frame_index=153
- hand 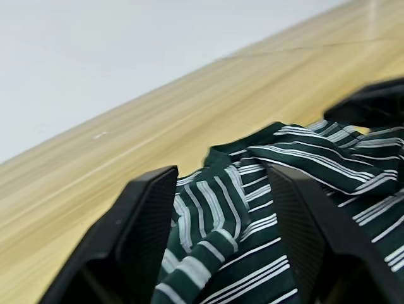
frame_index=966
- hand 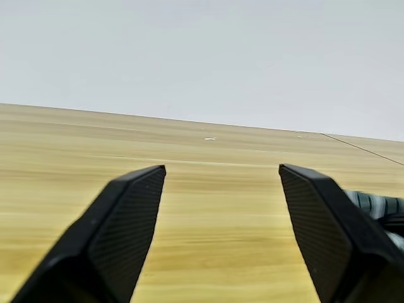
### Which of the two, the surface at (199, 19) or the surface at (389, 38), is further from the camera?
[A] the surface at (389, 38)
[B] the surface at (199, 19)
A

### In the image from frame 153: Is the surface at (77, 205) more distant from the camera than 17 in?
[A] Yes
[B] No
B

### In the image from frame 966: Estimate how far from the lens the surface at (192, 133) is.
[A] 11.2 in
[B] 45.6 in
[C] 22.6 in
C

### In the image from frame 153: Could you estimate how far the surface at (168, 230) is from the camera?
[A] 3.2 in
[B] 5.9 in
A

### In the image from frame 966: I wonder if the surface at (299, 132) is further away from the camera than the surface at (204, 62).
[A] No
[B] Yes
B

